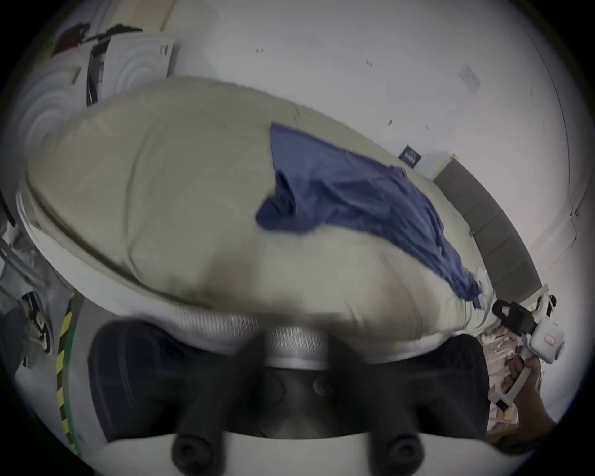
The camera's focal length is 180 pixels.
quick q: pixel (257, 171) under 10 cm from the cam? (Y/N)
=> N.
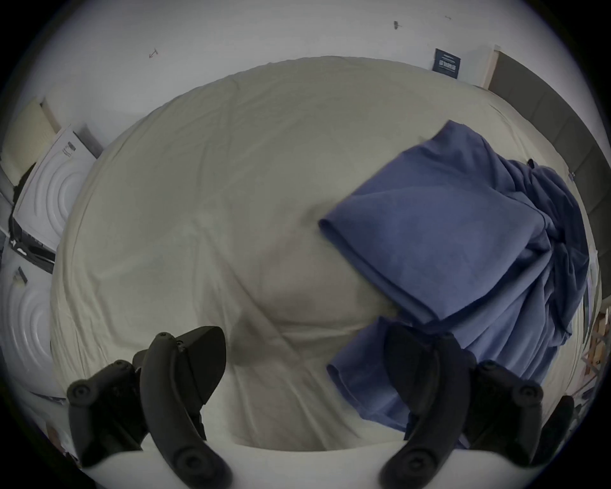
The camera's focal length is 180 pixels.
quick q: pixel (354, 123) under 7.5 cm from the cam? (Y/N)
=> N.
